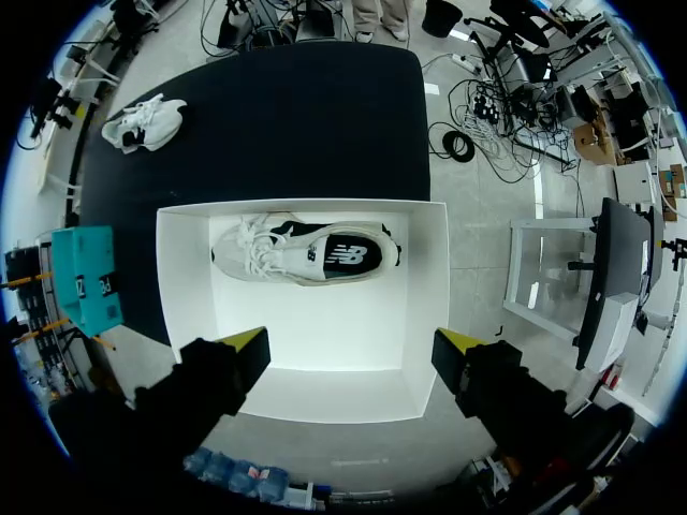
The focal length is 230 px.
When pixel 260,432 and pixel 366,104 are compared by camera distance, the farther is pixel 260,432.
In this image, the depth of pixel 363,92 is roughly 35 centimeters.
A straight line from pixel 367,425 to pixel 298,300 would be 145 centimeters long.
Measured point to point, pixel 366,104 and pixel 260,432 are 209 centimeters apart.
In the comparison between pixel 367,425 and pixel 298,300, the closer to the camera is pixel 298,300.
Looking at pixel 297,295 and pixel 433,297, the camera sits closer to pixel 433,297.
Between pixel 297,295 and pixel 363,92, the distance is 39 centimeters.
